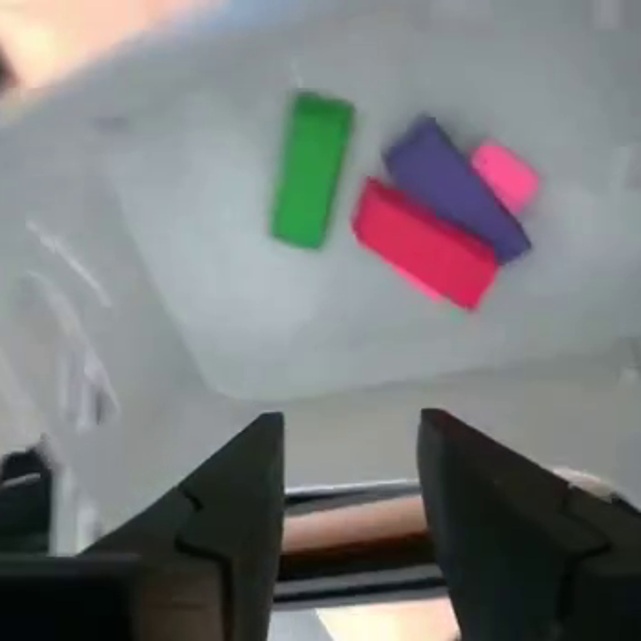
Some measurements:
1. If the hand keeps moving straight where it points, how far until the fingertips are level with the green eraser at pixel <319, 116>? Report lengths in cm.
10.1 centimetres
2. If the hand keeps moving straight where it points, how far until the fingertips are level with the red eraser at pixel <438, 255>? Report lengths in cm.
8.3 centimetres
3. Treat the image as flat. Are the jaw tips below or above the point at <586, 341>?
Below
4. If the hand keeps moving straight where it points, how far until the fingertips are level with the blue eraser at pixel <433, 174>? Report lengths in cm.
8.7 centimetres
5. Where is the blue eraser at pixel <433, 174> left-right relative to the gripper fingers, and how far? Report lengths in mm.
Right by 32 millimetres
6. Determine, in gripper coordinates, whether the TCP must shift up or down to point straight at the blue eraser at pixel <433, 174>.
Up
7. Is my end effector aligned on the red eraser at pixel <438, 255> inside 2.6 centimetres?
No
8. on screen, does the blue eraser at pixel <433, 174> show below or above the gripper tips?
Above
